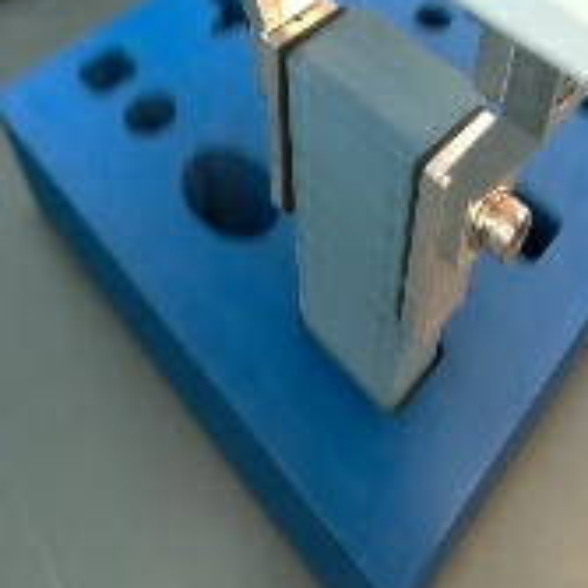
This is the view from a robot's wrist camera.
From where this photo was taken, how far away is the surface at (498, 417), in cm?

15.8

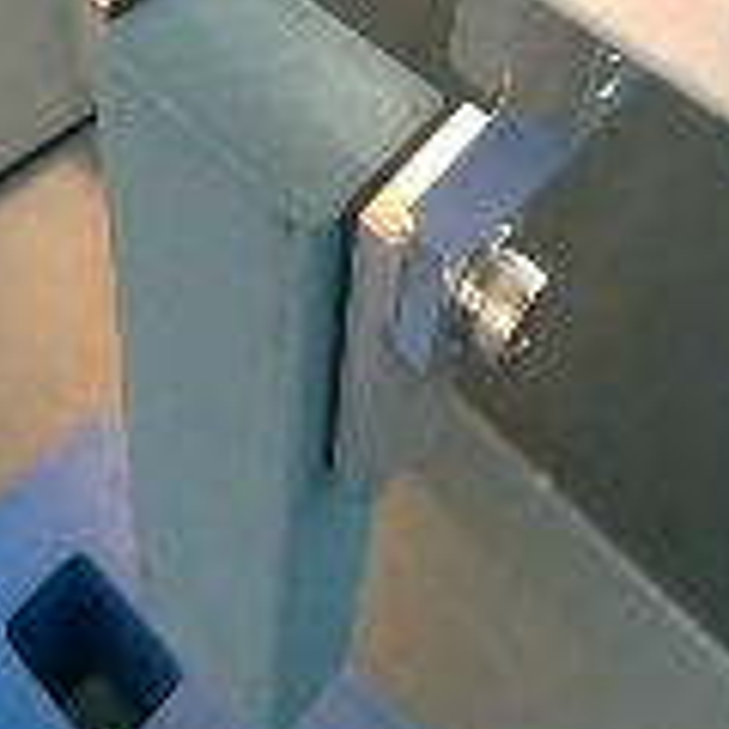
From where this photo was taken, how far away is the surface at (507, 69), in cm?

11.0

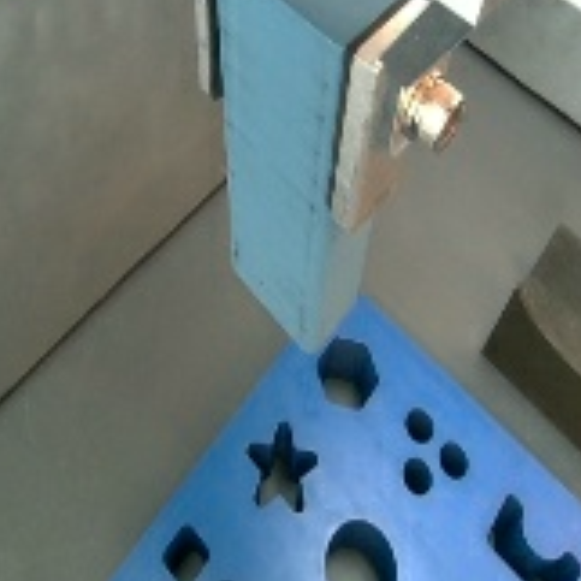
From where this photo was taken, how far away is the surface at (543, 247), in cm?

51.4

